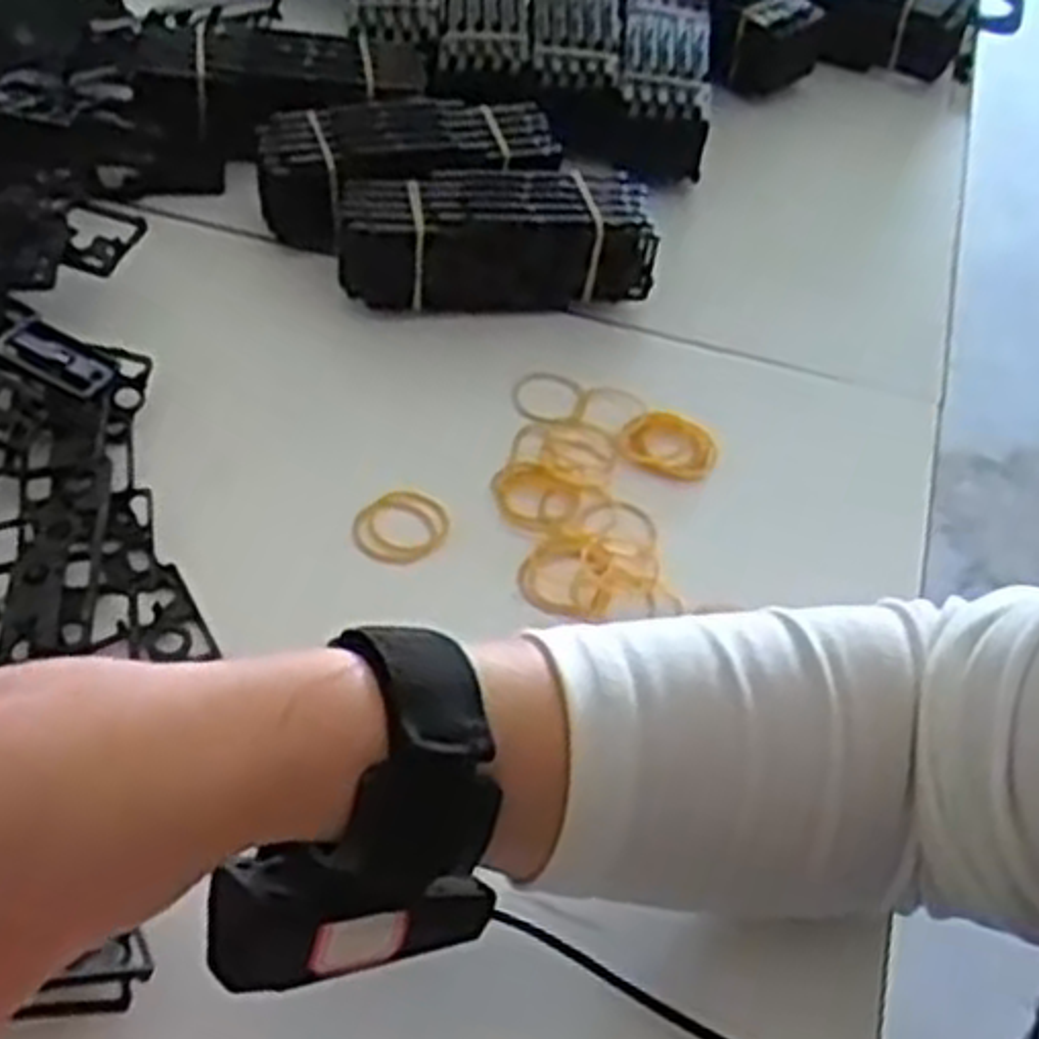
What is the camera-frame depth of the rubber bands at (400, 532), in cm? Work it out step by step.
Opposite edges: (350, 527), (450, 527)
Physical span parallel to the image plane ≈ 3.6 cm
Span in the image = 450 - 350 = 100 px
Focal length ≈ 1390 px
Depth = focal length · physical span / span in the image = 1390 · 3.6 / 100 = 50.0 cm
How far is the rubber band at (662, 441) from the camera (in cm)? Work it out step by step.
Opposite edges: (620, 429), (717, 461)
Physical span parallel to the image plane ≈ 3.9 cm
Span in the image = √((717 - 620)² + (461 - 429)²) = 102 px
Depth = focal length · physical span / span in the image = 1390 · 3.9 / 102 = 53.1 cm
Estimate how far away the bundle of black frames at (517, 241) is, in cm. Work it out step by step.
Opposite edges: (336, 245), (660, 238)
Physical span parallel to the image plane ≈ 13.6 cm
Span in the image = √((660 - 336)² + (245 - 238)²) = 324 px
Depth = focal length · physical span / span in the image = 1390 · 13.6 / 324 = 58.3 cm
